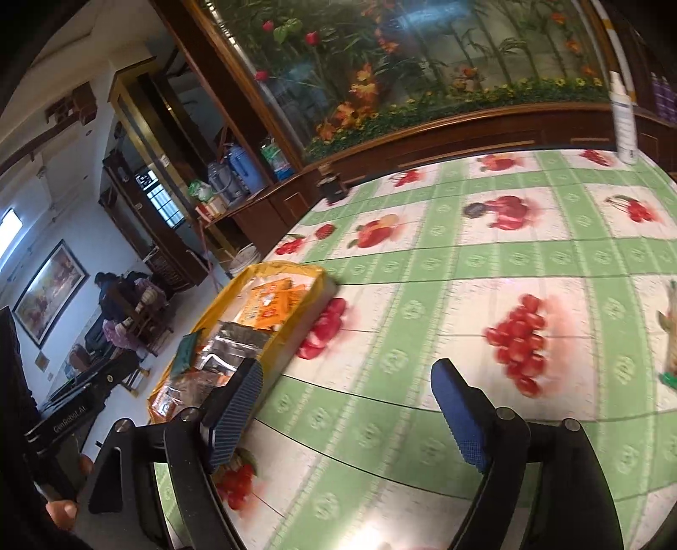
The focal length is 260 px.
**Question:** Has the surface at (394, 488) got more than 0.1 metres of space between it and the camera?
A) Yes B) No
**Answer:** A) Yes

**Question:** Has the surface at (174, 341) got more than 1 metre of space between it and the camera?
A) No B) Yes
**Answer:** B) Yes

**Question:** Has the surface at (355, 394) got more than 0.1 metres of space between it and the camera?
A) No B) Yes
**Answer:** B) Yes

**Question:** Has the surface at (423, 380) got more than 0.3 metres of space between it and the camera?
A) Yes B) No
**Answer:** B) No

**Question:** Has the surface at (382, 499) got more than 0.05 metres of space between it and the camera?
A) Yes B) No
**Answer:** A) Yes

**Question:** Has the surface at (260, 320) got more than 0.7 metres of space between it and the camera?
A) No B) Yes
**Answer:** A) No

